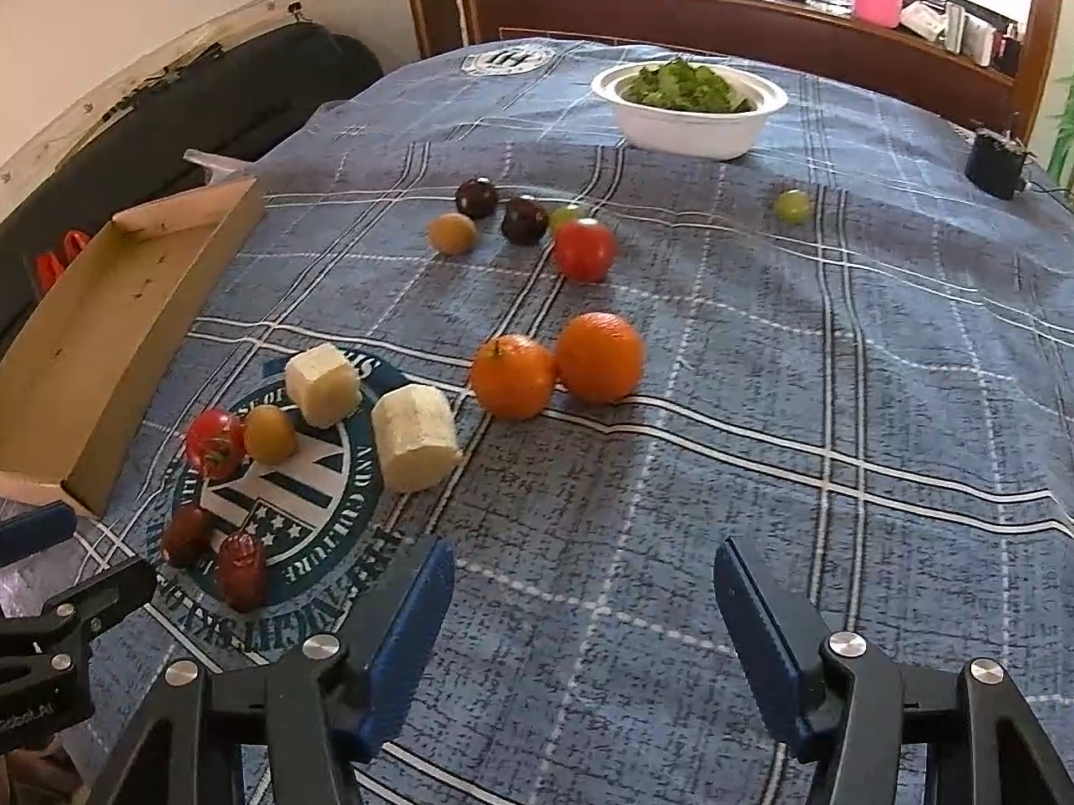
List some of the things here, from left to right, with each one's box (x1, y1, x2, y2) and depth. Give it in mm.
red tomato: [185, 408, 246, 480], 183 mm
red tomato: [216, 531, 267, 612], 156 mm
peeled banana piece: [285, 343, 362, 428], 199 mm
peeled banana piece: [371, 384, 462, 493], 179 mm
dark purple grape: [455, 177, 499, 220], 304 mm
dark purple grape: [501, 195, 549, 246], 277 mm
red tomato: [553, 219, 616, 282], 250 mm
white plastic bowl: [591, 60, 788, 160], 315 mm
green lettuce: [621, 58, 754, 114], 333 mm
green grape: [773, 190, 813, 225], 287 mm

